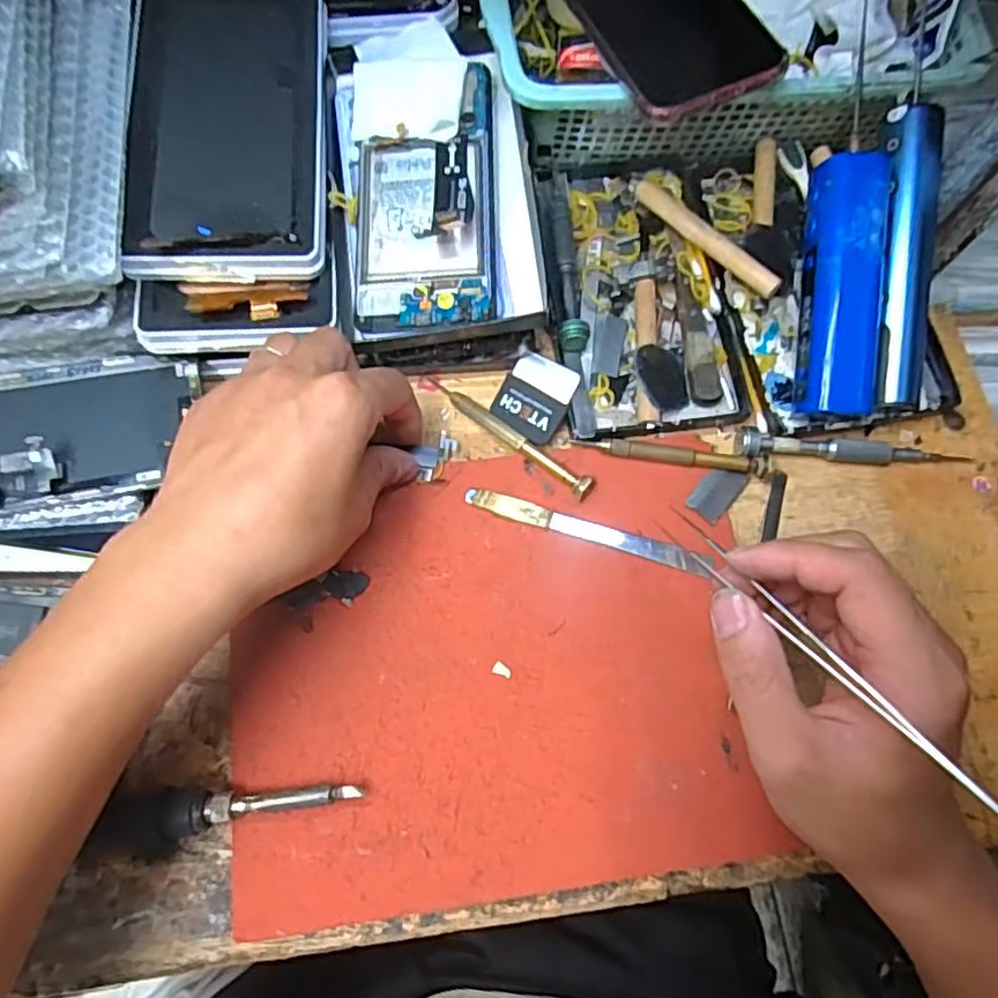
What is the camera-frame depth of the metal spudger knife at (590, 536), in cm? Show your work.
Edge pixels: (464, 496), (715, 570)
True size parallel to the image plane ≈ 13.2 cm
Size in the image = sqrt((715 - 464)^2 + (570 - 496)^2) = 262 px
Focal length ≈ 670 px
Depth = focal length * true size / size in the image = 670 * 13.2 / 262 = 33.8 cm
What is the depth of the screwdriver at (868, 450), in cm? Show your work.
Edge pixels: (737, 441), (973, 461)
True size parallel to the image plane ≈ 12.7 cm
Size in the image = sqrt((973 - 737)^2 + (461 - 441)^2) = 237 px
Depth = focal length * true size / size in the image = 670 * 12.7 / 237 = 35.9 cm
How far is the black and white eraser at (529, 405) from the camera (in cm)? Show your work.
Edge pixels: (556, 362), (517, 433)
True size parallel to the image plane ≈ 4.3 cm
Size in the image = sqrt((556 - 517)^2 + (433 - 362)^2) = 81 px
Depth = focal length * true size / size in the image = 670 * 4.3 / 81 = 35.6 cm
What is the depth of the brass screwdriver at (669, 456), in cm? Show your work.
Edge pixels: (570, 442), (769, 471)
True size parallel to the image plane ≈ 10.6 cm
Size in the image = sqrt((769 - 570)^2 + (471 - 442)^2) = 201 px
Depth = focal length * true size / size in the image = 670 * 10.6 / 201 = 35.3 cm
